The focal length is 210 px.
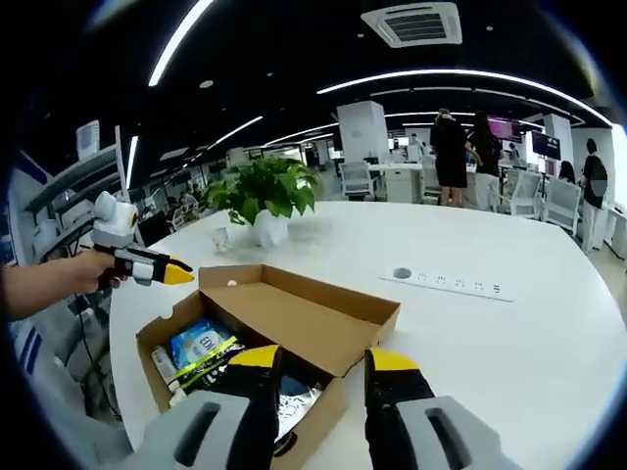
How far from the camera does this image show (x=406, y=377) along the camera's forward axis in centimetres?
7.4

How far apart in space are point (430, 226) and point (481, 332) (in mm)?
460

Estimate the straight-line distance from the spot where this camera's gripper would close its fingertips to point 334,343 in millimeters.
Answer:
102

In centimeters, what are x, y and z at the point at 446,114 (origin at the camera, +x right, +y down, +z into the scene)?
(153.8, -171.8, 180.4)

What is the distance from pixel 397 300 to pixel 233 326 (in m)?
0.275

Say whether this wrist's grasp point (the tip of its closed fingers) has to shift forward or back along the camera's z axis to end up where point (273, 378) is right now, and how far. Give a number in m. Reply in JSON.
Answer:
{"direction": "back", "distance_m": 0.051}

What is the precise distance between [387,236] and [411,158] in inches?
197.12

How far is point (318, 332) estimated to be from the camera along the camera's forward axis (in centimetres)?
24.4

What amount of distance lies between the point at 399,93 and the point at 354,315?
5.821 meters

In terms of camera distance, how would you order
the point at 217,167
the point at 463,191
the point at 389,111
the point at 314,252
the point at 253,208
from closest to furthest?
the point at 253,208, the point at 314,252, the point at 463,191, the point at 389,111, the point at 217,167

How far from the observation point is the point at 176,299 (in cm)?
46.1

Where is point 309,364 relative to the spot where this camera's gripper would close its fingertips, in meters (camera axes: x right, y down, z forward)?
(-0.023, 0.048, 0.043)

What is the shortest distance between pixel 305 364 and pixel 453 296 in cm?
29.7

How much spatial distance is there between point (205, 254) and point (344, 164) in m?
2.887

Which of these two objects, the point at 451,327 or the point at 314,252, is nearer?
the point at 451,327

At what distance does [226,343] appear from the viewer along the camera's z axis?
24.6 centimetres

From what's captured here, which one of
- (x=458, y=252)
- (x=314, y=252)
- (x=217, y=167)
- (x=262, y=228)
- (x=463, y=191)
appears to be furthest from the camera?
(x=217, y=167)

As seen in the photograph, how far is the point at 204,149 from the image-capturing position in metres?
4.959

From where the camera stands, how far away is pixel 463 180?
2.026 metres

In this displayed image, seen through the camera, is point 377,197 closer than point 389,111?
Yes

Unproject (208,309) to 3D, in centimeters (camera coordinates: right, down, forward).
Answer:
(-20.3, 10.3, 31.9)

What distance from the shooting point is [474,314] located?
0.268m

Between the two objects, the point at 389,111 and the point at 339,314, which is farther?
the point at 389,111

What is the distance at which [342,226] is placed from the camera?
0.749 metres

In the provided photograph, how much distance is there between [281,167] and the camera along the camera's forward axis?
591mm

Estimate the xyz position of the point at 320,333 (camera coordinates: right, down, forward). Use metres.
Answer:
(-0.002, 0.099, 0.240)

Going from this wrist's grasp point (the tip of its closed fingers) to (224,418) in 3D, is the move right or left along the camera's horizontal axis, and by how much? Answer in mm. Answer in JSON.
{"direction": "left", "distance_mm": 41}
